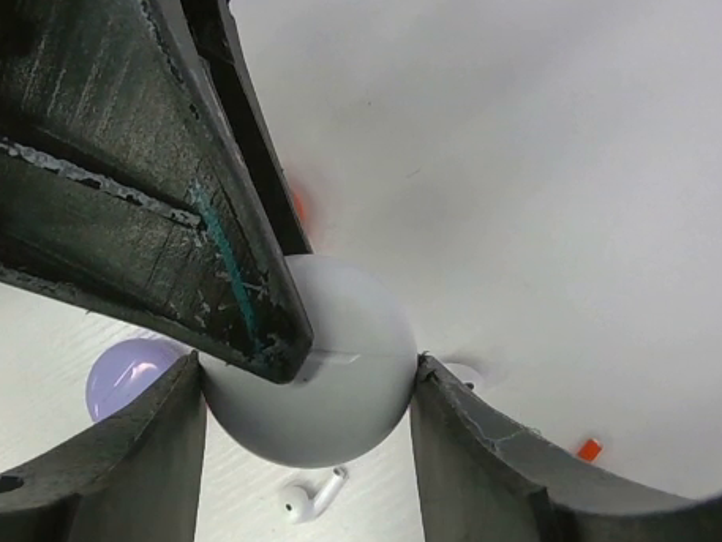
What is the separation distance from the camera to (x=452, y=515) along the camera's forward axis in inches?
3.94

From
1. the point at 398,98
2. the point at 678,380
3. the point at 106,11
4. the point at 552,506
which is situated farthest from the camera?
the point at 398,98

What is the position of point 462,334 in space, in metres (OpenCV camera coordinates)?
(0.043, 0.028, 0.269)

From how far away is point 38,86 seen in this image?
0.102 m

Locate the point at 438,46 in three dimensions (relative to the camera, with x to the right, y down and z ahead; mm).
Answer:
(35, -101, 285)

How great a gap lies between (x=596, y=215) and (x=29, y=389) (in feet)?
0.904

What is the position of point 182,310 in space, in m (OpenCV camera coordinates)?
(-0.035, 0.008, 0.117)

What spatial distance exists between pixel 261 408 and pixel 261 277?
0.099 feet

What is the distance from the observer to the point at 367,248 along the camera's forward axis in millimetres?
278

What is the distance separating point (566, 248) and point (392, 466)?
0.392ft

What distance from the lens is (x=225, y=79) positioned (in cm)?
13.6

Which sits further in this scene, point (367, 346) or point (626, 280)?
point (626, 280)

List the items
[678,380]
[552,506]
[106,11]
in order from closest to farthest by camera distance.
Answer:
1. [552,506]
2. [106,11]
3. [678,380]

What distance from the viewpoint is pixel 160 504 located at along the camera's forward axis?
9.0 centimetres

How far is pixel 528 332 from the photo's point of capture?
266mm

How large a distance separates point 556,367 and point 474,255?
58mm

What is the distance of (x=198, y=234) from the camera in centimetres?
11.1

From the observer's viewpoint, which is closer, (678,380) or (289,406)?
(289,406)

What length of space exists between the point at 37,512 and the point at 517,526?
50 millimetres

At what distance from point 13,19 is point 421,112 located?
8.05 inches

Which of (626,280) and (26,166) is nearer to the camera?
(26,166)

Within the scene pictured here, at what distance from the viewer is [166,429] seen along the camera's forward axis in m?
0.097

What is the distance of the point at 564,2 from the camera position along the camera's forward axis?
280 mm
